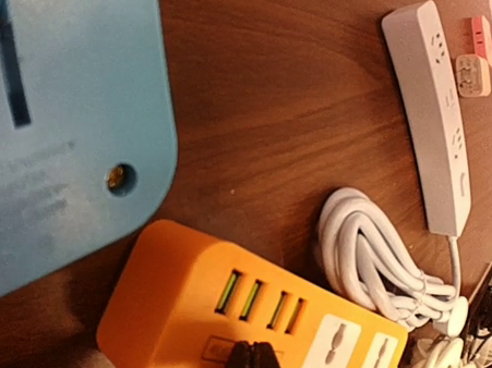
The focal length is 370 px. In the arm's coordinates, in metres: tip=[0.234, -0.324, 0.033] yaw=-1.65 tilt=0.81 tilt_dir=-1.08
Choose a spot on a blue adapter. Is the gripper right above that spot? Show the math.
Blue adapter: at (21, 113)
Spot straight below the gripper: (186, 317)
Offset right in the image ≈ -0.056 m
Offset up in the image ≈ 0.062 m
Image right, in the arm's axes = (cos(yaw), sin(yaw)) = (cos(-1.65), sin(-1.65)) = (-0.079, -0.997)
Image up, in the arm's axes = (-sin(yaw), cos(yaw)) = (0.997, -0.079)
Move = offset right · image right + offset up · image up = -0.056 · (-0.079, -0.997) + 0.062 · (0.997, -0.079) = (0.066, 0.051) m
Target = tip + move = (0.234, -0.324) + (0.066, 0.051) = (0.300, -0.273) m
Distance to move = √(0.066² + 0.051²) = 0.083 m
Lined up (within 0.02 m)? 0.083 ≥ 0.02, so no
